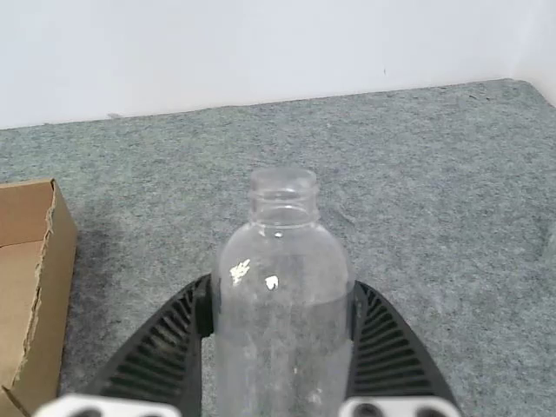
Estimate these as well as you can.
From the viewpoint of this shot, is the spot at (x=293, y=248) under 0.05 metres away? Answer yes or no.
=> no
Find the real distance, not the image one, between the spot at (x=414, y=142) and the spot at (x=81, y=82).
=> 0.332 metres
camera to the spot at (x=174, y=219) distance pls
=> 0.305 metres
The spot at (x=193, y=74) is how far from the camera?
=> 0.401 metres
Assess if the spot at (x=428, y=56) is at a larger distance from the camera than the spot at (x=81, y=82). Answer yes or no.
=> yes
How far from the camera would you say the spot at (x=248, y=124) is?
=> 0.402 metres
